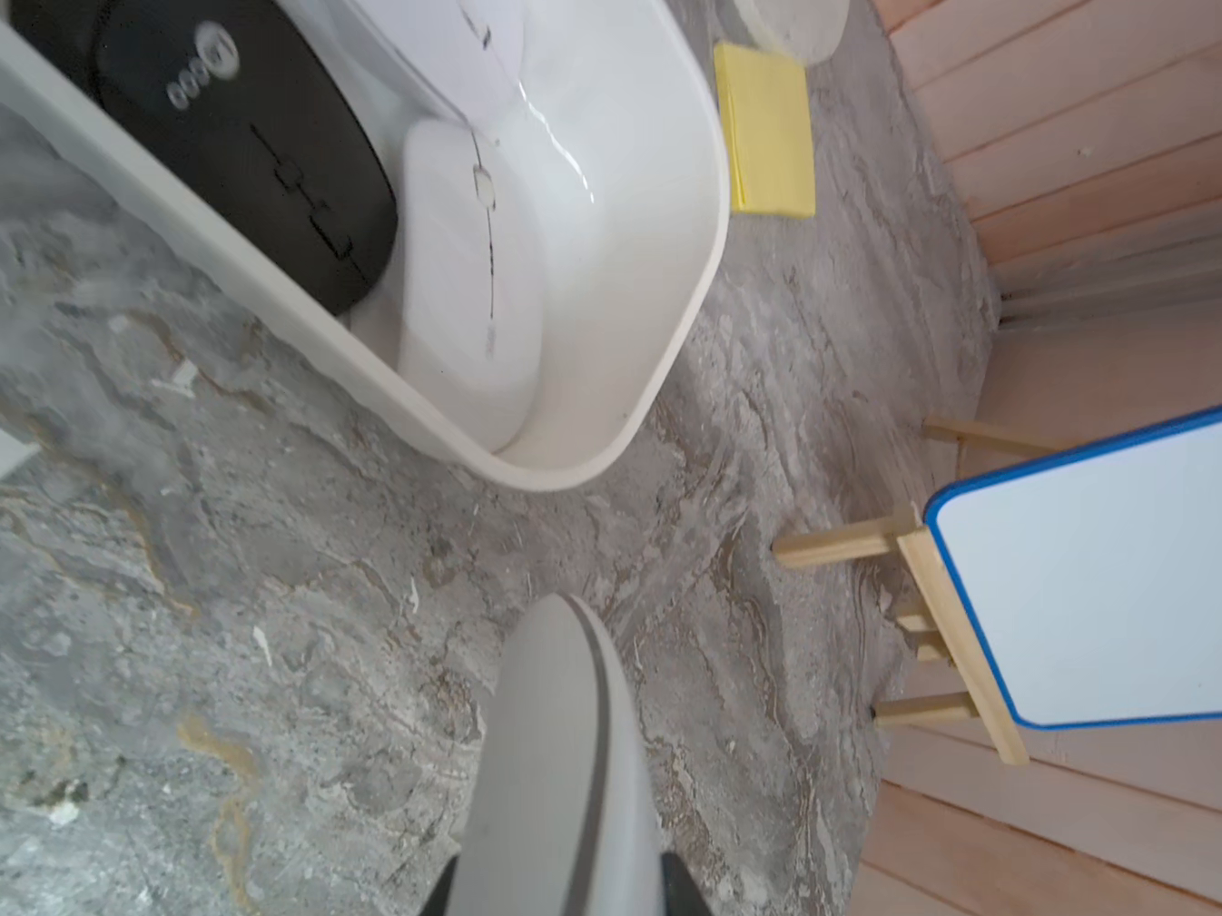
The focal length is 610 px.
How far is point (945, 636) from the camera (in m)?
0.348
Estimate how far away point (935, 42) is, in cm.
44.7
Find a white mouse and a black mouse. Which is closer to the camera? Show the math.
White mouse: at (450, 320), depth ≈ 20.8 cm
Black mouse: at (208, 77), depth ≈ 14.9 cm
Depths: 14.9 < 20.8
Closer to the camera: black mouse
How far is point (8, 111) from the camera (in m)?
0.163
